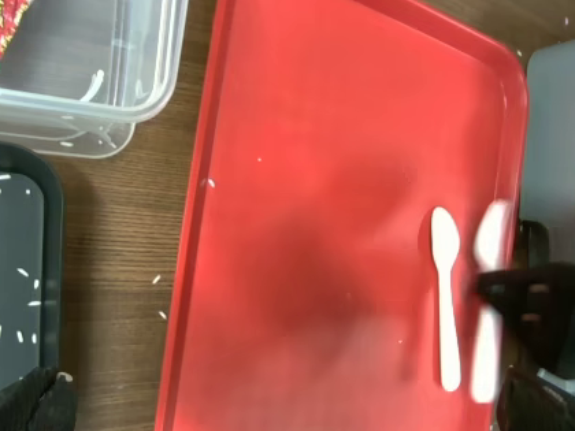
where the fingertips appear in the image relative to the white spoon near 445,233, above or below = Below.
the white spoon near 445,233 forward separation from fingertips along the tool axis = 26 centimetres.
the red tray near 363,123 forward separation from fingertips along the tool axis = 27 centimetres.
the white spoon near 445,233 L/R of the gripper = Right.
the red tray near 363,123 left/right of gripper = Right.
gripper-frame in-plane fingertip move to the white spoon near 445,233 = Right: 13 centimetres, then down: 9 centimetres.
